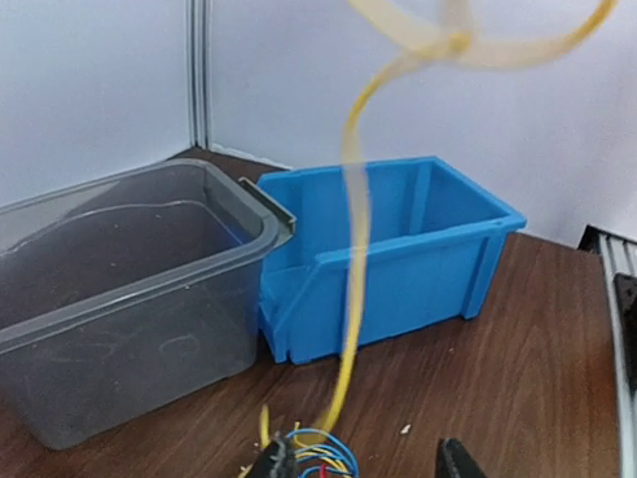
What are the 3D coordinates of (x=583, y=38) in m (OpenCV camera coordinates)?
(0.342, -0.266, 0.455)

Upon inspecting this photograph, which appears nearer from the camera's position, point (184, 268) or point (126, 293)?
point (126, 293)

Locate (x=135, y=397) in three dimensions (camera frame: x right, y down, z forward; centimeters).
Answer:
(-13.5, 11.4, 28.6)

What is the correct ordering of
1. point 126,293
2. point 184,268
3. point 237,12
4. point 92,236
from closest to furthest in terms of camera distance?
point 126,293
point 184,268
point 92,236
point 237,12

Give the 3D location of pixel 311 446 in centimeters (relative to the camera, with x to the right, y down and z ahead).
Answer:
(-0.7, 14.9, 29.0)

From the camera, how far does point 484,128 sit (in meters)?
0.579

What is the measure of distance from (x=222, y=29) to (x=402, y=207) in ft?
1.562

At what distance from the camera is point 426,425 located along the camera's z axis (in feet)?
1.012

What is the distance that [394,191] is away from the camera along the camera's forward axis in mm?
471

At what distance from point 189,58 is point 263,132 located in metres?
0.198

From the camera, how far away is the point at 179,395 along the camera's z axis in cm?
31.6

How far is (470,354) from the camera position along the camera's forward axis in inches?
14.65

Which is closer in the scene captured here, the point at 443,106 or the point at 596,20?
the point at 596,20

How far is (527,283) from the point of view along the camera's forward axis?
464 millimetres

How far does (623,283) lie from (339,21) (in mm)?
542

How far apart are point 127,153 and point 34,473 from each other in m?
0.542

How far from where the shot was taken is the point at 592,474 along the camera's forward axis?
0.255 m

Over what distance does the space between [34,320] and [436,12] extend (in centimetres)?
58.1

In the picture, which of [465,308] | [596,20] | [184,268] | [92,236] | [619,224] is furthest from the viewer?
[619,224]

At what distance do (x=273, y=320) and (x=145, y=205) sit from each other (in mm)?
165

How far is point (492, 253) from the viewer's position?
1.226 feet

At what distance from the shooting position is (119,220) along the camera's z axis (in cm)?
37.0

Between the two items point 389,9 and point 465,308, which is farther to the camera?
point 389,9
